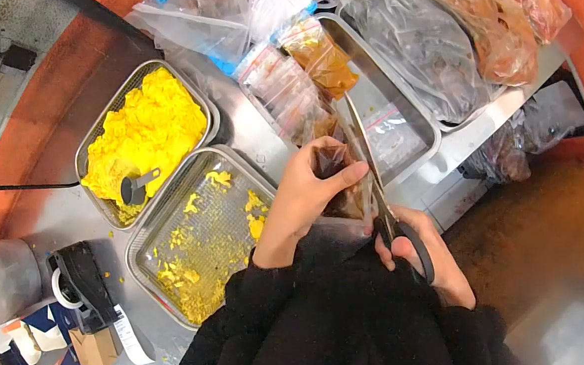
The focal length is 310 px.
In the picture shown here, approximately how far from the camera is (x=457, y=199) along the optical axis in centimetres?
127.6

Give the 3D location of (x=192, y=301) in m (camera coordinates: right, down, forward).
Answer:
(-0.193, 0.224, 0.533)

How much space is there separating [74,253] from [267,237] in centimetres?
54.0

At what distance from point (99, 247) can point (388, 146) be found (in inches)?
25.29

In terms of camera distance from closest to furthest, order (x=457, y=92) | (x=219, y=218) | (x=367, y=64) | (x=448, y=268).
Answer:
1. (x=448, y=268)
2. (x=457, y=92)
3. (x=367, y=64)
4. (x=219, y=218)

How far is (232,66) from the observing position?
0.46m

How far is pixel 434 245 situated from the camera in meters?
0.27

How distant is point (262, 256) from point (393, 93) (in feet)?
1.17

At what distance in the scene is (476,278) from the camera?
2.558 feet

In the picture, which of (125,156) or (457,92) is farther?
(125,156)

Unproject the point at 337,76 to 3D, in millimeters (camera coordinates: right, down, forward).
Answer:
(76, -180, 497)

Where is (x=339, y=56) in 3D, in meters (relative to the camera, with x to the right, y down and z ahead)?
(0.079, -0.218, 0.494)

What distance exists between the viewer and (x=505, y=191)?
1.09 m

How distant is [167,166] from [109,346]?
505 mm

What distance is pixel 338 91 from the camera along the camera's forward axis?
494 mm

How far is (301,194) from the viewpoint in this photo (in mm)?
282

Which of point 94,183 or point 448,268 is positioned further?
point 94,183

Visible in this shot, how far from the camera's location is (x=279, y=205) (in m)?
0.29

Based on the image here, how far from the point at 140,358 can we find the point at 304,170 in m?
0.62

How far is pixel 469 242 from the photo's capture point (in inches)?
39.65

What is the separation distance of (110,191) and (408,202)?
1.12m

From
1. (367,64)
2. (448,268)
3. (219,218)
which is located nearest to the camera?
(448,268)
